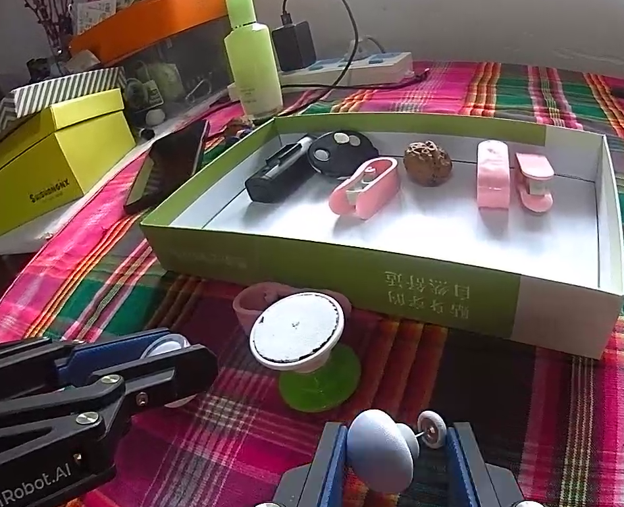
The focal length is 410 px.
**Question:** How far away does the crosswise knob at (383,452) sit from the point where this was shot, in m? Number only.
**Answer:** 0.096

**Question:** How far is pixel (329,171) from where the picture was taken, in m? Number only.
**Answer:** 0.262

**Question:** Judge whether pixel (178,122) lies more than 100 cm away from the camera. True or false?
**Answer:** false

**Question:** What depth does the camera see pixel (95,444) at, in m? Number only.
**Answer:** 0.088

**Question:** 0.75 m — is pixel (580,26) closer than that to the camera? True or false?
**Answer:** true

